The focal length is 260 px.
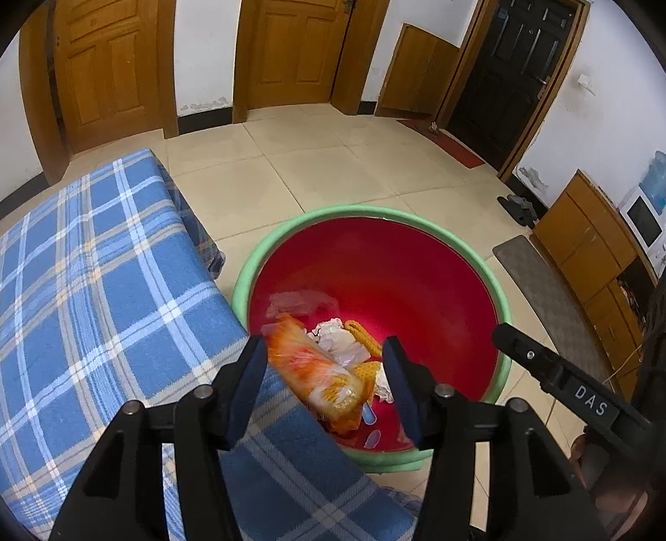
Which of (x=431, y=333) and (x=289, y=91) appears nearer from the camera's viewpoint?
(x=431, y=333)

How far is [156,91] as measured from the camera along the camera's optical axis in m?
1.064

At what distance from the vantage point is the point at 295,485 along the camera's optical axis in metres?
0.100

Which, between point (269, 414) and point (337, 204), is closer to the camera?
point (269, 414)

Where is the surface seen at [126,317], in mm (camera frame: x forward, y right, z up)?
(130, -135, -30)

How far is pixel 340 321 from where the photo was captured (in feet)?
1.387

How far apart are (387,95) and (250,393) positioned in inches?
91.88

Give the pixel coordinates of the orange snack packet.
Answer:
[318,375]

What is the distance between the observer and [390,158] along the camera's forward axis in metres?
1.492

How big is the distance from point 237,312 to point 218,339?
1.52 inches

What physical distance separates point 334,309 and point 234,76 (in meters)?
1.547

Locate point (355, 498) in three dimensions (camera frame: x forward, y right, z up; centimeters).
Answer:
(9.9, 1.3, -12.0)

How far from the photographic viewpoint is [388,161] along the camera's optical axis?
145.8 centimetres

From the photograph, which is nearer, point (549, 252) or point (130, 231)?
point (130, 231)

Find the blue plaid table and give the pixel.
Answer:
[97, 290]

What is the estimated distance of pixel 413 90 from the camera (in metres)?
1.838

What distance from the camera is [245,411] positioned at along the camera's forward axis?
0.080 m

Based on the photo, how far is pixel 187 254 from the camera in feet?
0.554

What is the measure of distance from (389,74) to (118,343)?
7.458ft
